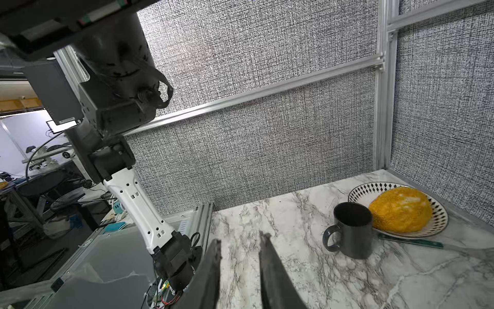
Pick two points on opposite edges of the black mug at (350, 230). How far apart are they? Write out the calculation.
True size ≈ 12.2 cm
Opposite edges: (344, 253), (358, 204)
Size in pixels = sqrt((358 - 344)^2 + (253 - 204)^2) = 51 px
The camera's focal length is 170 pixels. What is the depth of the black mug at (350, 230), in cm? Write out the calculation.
Depth = focal length * true size / size in pixels = 170 * 12.2 / 51 = 40.7 cm
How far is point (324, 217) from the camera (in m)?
0.553
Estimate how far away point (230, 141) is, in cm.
68.8
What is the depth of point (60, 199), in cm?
146.8
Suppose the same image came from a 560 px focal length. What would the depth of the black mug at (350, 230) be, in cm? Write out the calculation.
Depth = focal length * true size / size in pixels = 560 * 12.2 / 51 = 134.0 cm
